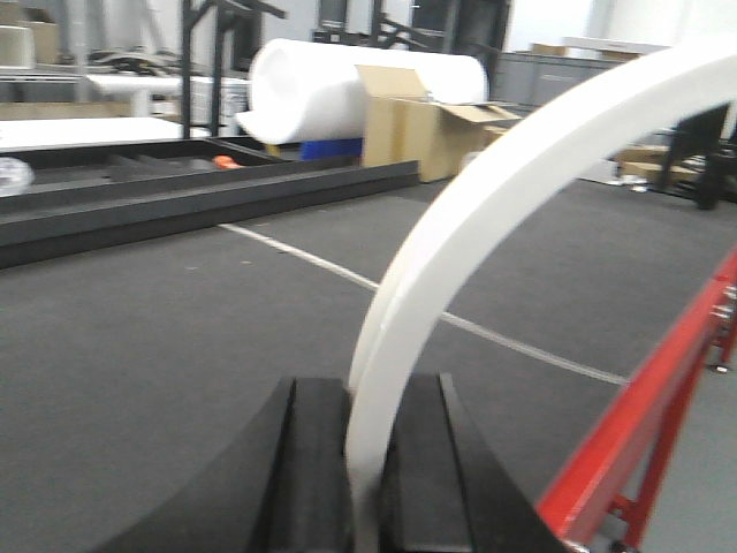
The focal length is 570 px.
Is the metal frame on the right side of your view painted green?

No, the metal frame on the right is red.

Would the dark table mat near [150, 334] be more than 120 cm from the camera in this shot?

no

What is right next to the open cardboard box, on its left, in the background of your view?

A big white roll of material.

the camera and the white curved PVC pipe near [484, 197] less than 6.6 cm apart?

no

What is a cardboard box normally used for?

It is normally used for storing, packing or shipping things.

